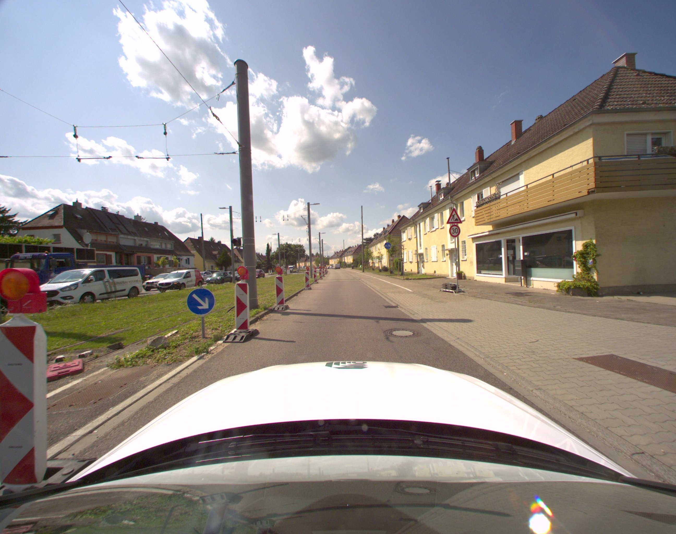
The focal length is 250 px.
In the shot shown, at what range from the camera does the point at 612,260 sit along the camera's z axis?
359 inches

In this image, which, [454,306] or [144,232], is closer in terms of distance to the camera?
[454,306]

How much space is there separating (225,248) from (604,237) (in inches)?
2691

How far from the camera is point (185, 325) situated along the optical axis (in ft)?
23.9

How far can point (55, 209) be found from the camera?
32.1 m

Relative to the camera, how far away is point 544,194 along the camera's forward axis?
9.99 m

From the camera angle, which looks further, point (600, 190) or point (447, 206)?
point (447, 206)

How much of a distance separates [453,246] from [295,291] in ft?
43.9

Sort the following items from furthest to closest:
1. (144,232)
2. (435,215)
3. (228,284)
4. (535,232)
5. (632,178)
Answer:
1. (144,232)
2. (228,284)
3. (435,215)
4. (535,232)
5. (632,178)

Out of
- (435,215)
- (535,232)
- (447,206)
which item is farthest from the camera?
(435,215)

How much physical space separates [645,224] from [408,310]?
9319 mm

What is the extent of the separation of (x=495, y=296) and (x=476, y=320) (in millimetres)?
4711

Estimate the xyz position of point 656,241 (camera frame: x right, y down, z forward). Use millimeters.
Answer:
(11384, -860, 9192)

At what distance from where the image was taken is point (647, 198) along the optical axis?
30.1 feet

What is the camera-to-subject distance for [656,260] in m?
9.19

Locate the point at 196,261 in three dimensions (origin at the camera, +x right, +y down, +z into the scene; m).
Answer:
(-33.69, -0.84, 58.43)

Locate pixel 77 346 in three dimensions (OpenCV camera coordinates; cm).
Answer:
(-586, 177, 558)

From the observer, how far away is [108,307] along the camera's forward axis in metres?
11.6

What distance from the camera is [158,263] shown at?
4113 cm

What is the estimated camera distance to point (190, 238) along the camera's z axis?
60.9m

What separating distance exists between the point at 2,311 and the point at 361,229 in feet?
136

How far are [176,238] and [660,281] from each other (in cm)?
6391

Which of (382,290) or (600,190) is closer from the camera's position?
(600,190)
